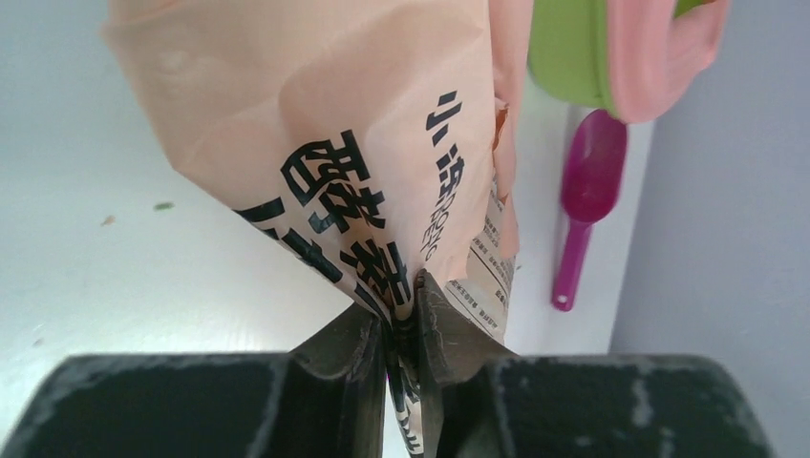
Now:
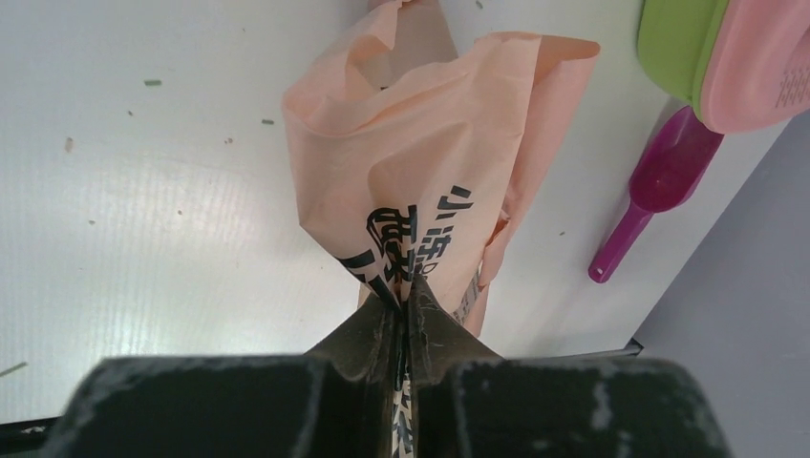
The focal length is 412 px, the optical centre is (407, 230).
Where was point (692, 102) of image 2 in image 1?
[602, 98]
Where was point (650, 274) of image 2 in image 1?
[601, 293]
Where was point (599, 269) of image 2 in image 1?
[561, 297]
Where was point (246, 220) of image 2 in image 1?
[152, 331]
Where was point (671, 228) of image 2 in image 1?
[603, 242]
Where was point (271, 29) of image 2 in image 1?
hidden
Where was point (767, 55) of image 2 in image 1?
[651, 39]
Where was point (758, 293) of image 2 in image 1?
[694, 282]
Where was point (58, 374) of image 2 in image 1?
out of view
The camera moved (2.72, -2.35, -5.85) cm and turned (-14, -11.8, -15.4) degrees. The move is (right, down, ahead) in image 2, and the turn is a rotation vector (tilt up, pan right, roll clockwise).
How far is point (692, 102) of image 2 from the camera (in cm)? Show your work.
In image 1: (602, 98)
Lens distortion: small
Corrected for the turn = (602, 98) rotated by (14, 11.8, 15.4) degrees = (803, 34)
Disparity in x = 803 - 692 = 111 px
Pixels from centre = 803 - 407 = 396 px
Depth = (focal length × move right - pixels from centre × move ahead) / disparity = (412 × 2.72 - 396 × (-5.85)) / 111 = (1120.64 - (-2316.6)) / 111 = 3437.24 / 111 = 31.0 cm
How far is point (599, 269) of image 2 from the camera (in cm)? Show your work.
In image 1: (561, 297)
Lens distortion: small
Corrected for the turn = (561, 297) rotated by (14, 11.8, 15.4) degrees = (649, 252)
Disparity in x = 649 - 599 = 50 px
Pixels from centre = 649 - 407 = 242 px
Depth = (focal length × move right - pixels from centre × move ahead) / disparity = (412 × 2.72 - 242 × (-5.85)) / 50 = (1120.64 - (-1415.7)) / 50 = 2536.34 / 50 = 50.7 cm
